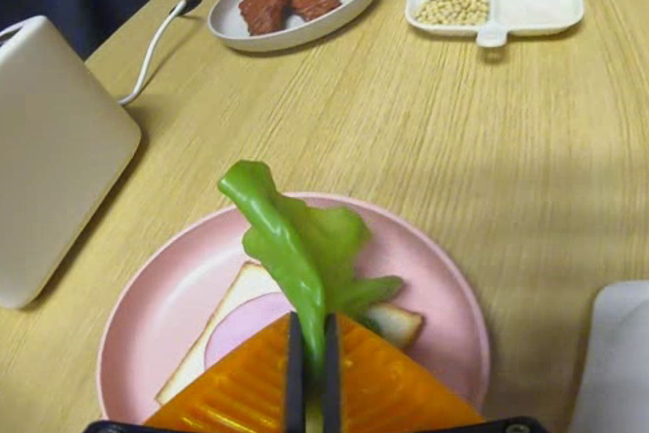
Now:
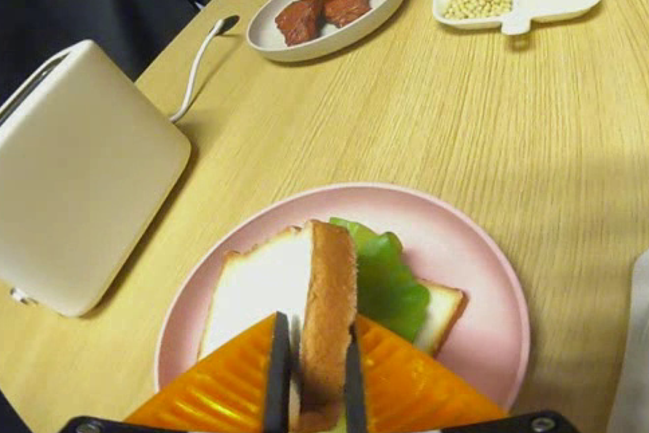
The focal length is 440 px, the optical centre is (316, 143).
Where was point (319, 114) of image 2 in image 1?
[277, 110]
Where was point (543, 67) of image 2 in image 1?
[515, 83]
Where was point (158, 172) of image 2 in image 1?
[105, 160]
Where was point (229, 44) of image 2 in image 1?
[189, 27]
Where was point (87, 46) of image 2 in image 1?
[40, 21]
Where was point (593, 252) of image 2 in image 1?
[554, 278]
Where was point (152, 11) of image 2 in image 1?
out of view
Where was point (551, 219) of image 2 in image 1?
[514, 241]
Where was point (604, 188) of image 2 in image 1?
[569, 214]
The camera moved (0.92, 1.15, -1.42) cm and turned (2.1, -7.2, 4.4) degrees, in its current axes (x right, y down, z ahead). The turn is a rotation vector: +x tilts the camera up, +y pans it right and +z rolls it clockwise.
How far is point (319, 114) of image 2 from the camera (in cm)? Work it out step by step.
Match in image 1: (277, 110)
Lens distortion: small
With the camera's turn undone = (277, 110) rotated by (-2.1, 7.2, -4.4) degrees = (331, 127)
Parallax in y = 127 - 114 = 13 px
Pixels from centre = 127 - 143 = -16 px
Depth = (focal length × move down - pixels from centre × move ahead) / parallax = (440 × 1.15 - (-16) × (-1.42)) / 13 = (506 - 22.72) / 13 = 483.28 / 13 = 37.2 cm
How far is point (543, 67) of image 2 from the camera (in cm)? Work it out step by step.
Match in image 1: (515, 83)
Lens distortion: too large to triangulate
Depth by eye ≈ 28.7 cm
